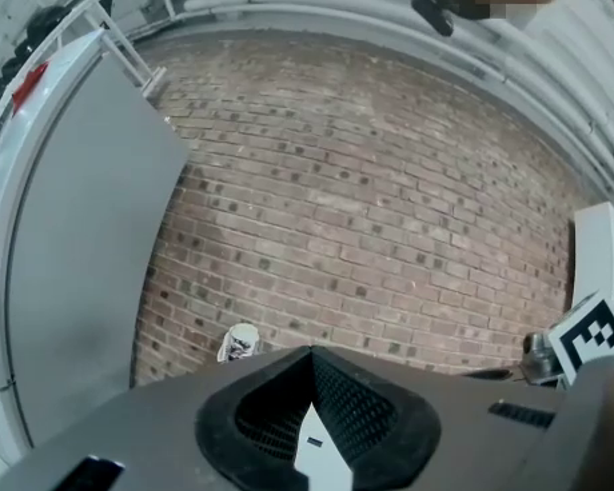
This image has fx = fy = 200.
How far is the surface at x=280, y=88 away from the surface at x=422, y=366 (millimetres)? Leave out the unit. 1326
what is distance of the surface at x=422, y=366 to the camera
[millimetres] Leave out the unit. 630
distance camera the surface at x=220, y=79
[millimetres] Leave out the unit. 827
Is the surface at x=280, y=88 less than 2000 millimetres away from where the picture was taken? Yes
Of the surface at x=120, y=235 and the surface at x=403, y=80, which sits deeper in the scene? surface at x=403, y=80
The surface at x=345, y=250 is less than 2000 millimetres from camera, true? Yes
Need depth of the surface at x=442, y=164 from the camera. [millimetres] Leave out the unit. 742
